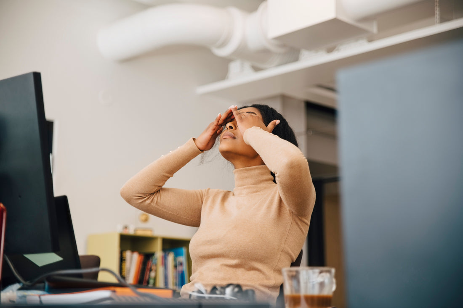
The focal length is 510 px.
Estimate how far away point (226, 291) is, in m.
0.867
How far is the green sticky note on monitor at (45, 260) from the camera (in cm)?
105.8
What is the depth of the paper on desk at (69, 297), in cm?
68.7
